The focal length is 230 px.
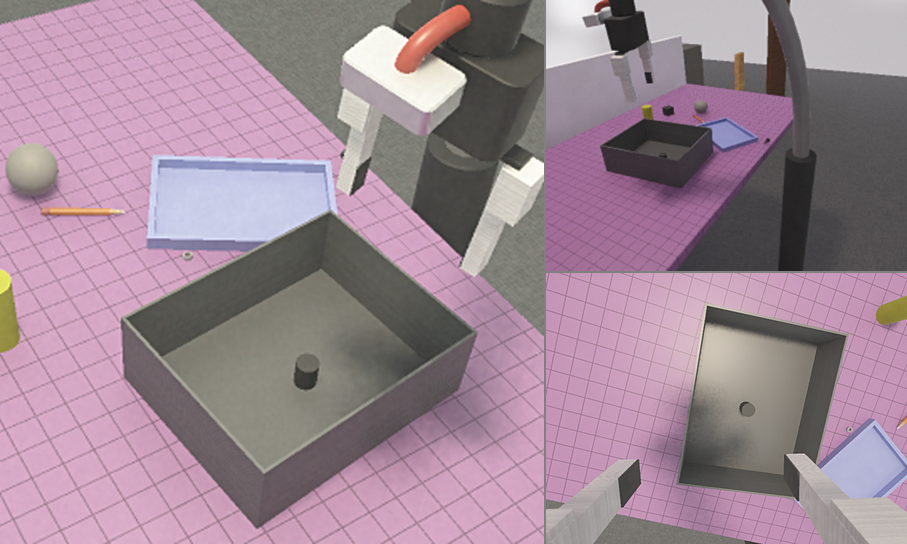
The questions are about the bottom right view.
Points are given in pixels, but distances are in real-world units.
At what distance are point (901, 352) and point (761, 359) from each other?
25.9cm

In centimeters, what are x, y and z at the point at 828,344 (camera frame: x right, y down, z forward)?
(16.1, -10.1, 36.5)

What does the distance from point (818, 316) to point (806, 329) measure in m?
0.095

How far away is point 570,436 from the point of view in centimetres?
38.8

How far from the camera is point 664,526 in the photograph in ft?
4.505

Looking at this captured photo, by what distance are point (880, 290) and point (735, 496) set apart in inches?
17.50

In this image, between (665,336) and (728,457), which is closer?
(665,336)

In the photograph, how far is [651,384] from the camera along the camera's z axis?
1.273 ft

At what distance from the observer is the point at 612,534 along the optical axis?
1350 millimetres

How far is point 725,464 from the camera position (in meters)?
0.419

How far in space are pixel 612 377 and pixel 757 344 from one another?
245 mm

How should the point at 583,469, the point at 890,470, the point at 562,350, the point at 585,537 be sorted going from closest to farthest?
the point at 585,537 < the point at 562,350 < the point at 583,469 < the point at 890,470

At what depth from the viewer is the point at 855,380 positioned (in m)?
0.421

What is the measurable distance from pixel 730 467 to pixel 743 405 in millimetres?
120

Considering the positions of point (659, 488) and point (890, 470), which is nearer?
point (659, 488)

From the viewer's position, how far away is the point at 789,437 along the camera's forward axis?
0.423 meters

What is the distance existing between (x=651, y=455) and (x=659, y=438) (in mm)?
34

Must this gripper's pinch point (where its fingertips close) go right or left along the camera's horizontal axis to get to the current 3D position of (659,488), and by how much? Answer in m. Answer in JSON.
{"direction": "left", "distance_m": 0.111}

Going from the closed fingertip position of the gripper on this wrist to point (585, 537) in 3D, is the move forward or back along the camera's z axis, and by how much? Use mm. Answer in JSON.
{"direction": "back", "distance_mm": 62}

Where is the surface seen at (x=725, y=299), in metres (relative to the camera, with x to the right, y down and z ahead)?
(-0.001, -0.177, 0.379)

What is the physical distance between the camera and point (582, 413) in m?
0.384

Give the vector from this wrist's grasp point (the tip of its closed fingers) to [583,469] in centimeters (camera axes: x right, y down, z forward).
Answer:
(-23.4, 6.2, 23.8)

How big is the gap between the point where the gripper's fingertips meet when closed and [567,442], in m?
0.343

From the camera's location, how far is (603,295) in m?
0.361

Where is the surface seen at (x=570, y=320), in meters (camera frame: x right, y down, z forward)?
(-0.243, -0.137, 0.362)

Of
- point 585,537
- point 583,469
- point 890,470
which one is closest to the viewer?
point 585,537

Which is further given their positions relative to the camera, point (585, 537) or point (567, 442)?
point (567, 442)
